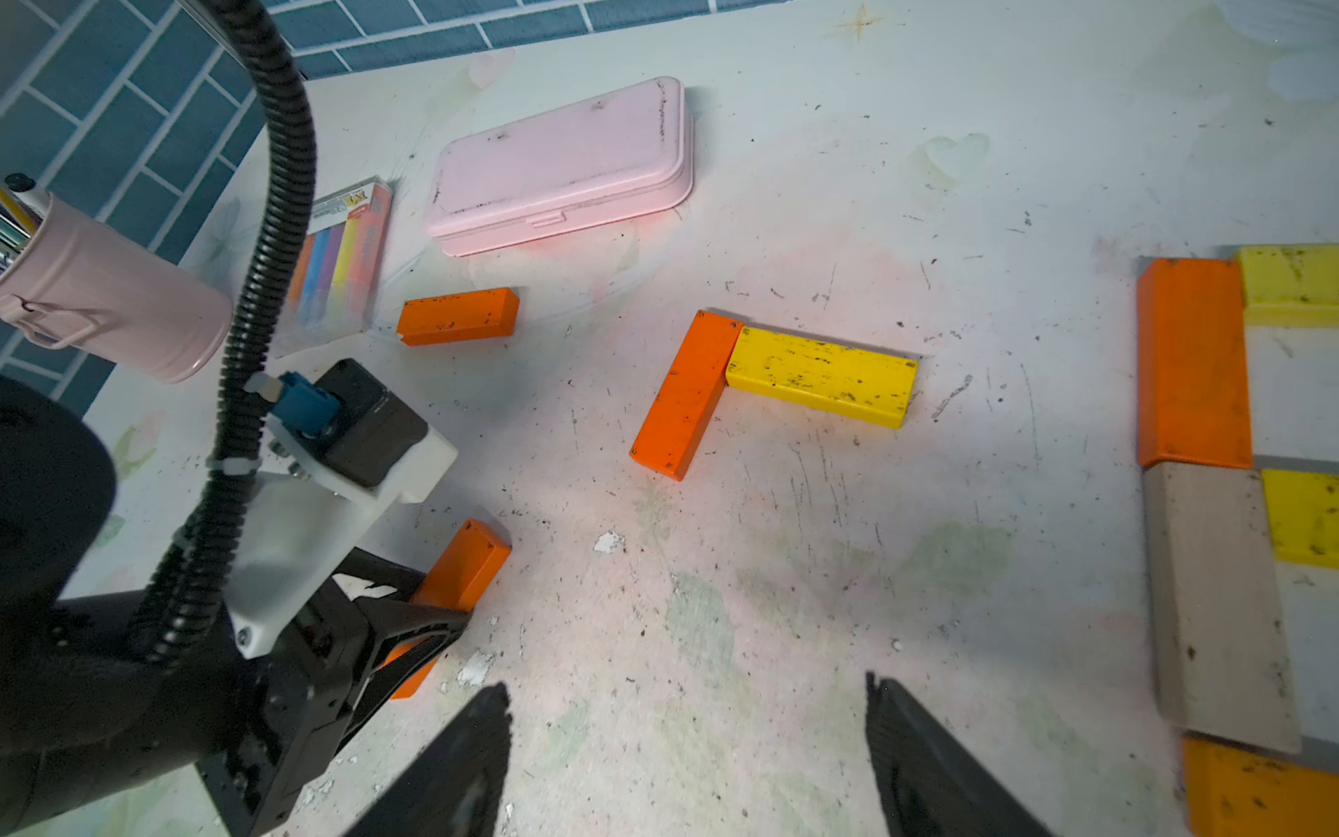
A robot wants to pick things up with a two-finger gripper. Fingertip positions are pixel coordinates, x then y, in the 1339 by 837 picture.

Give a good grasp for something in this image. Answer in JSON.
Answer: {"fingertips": [[768, 418], [801, 329]]}

